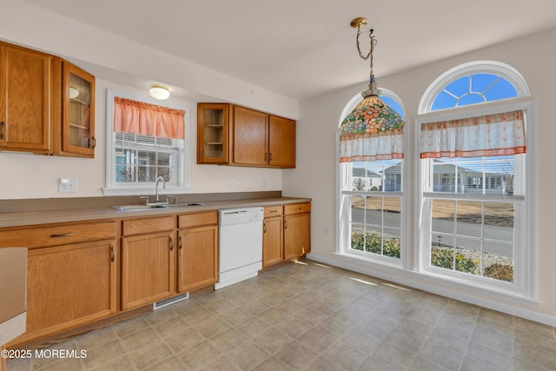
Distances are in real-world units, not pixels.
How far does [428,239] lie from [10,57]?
422 cm

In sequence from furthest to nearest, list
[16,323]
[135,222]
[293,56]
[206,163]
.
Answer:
1. [206,163]
2. [293,56]
3. [135,222]
4. [16,323]

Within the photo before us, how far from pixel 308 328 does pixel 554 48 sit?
323 cm

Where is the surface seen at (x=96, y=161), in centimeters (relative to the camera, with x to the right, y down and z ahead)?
(-185, -25, 265)

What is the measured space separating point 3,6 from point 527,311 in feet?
16.2

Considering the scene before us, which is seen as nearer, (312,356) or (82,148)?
(312,356)

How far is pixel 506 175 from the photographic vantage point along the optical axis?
254cm

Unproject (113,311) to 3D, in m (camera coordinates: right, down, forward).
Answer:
(-1.41, 1.08, 2.23)

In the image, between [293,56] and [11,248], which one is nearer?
[11,248]

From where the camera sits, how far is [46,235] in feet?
6.28

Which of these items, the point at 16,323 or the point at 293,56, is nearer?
the point at 16,323

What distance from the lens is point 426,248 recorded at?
3043 millimetres

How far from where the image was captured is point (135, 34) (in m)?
2.37

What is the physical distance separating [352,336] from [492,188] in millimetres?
2028

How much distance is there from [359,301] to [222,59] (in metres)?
2.98

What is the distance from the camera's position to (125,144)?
114 inches

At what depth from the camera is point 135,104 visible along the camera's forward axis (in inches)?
113

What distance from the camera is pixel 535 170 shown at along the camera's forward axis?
7.68 feet

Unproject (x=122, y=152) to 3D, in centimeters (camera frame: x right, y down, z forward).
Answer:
(-172, -37, 288)

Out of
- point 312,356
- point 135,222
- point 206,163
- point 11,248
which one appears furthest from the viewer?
point 206,163

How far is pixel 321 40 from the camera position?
8.03 feet

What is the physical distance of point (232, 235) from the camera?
3.09m

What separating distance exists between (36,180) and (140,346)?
5.60 feet
